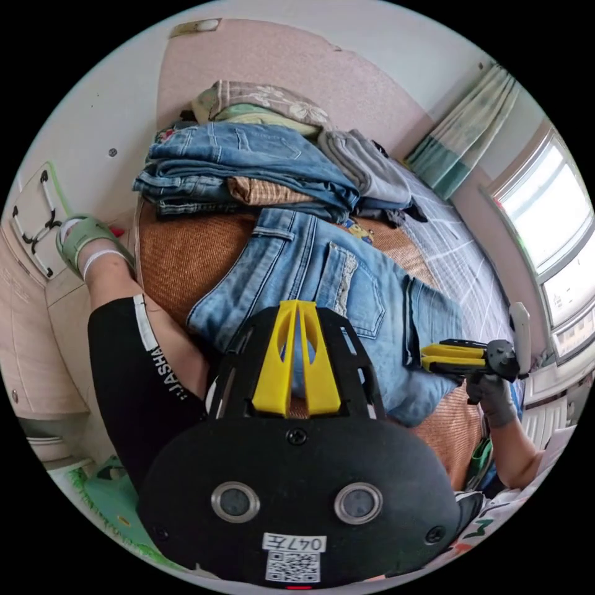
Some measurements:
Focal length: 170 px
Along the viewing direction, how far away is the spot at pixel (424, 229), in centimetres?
89.6 cm
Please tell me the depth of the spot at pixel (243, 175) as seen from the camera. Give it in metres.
0.342 m
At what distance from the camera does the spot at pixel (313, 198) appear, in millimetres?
461 mm
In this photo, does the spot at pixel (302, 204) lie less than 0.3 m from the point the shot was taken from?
no
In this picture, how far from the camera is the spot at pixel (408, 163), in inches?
72.8 in
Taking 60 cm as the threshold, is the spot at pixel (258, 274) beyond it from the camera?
no
